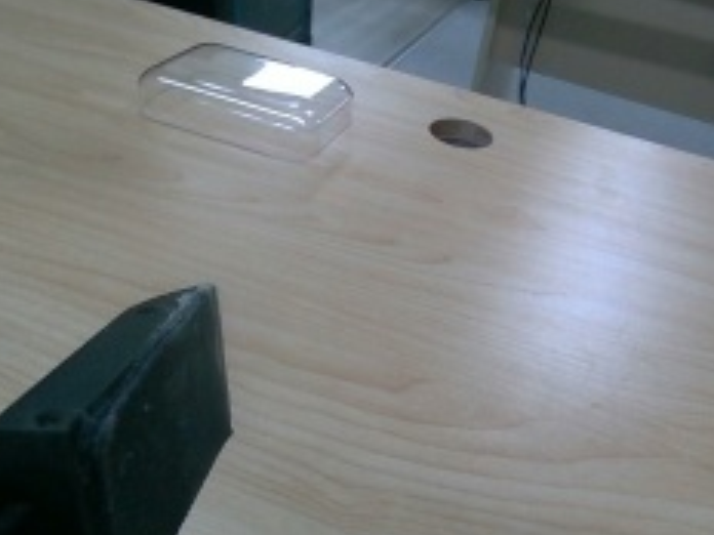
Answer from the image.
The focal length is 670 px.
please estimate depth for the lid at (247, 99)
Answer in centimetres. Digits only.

41.7

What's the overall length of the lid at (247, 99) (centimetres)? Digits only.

13.0

